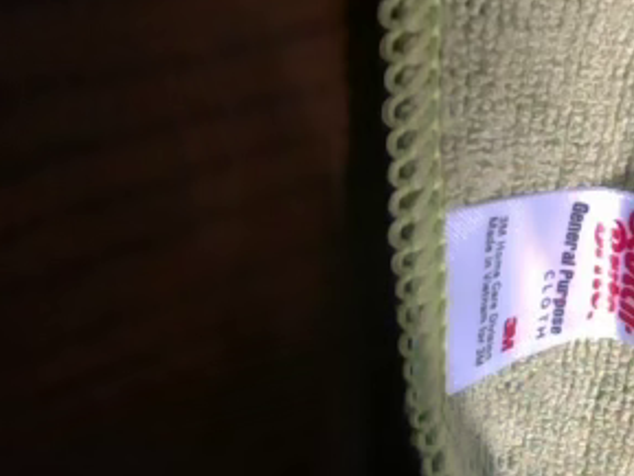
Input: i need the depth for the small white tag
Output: That's 0.085 metres.
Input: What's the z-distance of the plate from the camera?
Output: There isn't a plate in this view.
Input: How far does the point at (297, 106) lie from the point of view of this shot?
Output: I'd say 0.066 metres.
